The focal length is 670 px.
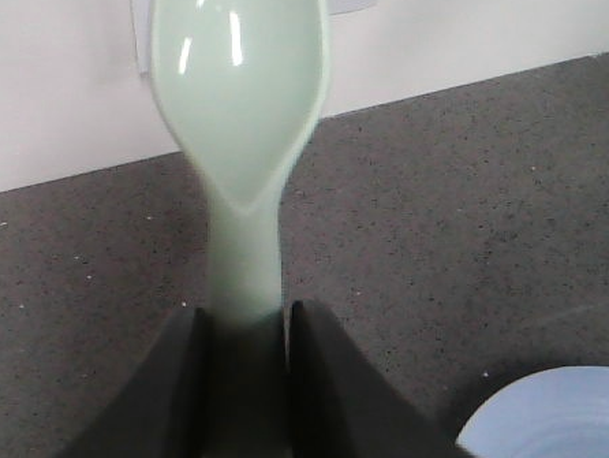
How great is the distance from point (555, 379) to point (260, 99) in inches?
14.73

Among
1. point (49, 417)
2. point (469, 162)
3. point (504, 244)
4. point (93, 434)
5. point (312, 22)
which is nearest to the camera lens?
point (93, 434)

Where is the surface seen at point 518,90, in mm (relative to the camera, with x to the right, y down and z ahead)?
(203, -132, 654)

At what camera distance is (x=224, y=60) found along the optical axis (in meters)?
0.132

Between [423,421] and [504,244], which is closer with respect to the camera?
[423,421]

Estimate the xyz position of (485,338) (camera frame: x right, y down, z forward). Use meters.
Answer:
(0.126, 0.075, 0.492)

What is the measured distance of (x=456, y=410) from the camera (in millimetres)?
459

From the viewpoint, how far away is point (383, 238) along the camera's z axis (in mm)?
541

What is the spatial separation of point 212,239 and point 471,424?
34.5 cm

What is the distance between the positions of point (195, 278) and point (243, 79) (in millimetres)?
393

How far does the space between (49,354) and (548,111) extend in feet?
1.574

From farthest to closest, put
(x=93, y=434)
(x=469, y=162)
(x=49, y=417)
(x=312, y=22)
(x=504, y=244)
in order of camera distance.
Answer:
(x=469, y=162) > (x=504, y=244) > (x=49, y=417) > (x=312, y=22) > (x=93, y=434)

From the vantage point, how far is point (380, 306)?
50.3 cm

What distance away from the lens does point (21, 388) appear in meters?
0.449

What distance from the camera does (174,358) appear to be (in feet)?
0.311

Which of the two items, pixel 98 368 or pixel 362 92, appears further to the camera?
pixel 362 92

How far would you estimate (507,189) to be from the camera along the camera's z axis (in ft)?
1.896

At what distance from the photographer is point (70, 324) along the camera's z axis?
48.0 centimetres

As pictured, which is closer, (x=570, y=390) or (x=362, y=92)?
(x=570, y=390)

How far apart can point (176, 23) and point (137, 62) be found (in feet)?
1.265

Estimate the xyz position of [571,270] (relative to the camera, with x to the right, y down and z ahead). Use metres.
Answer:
(0.199, 0.030, 0.531)

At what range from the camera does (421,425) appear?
8.2 centimetres

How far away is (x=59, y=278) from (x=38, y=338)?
0.051 meters
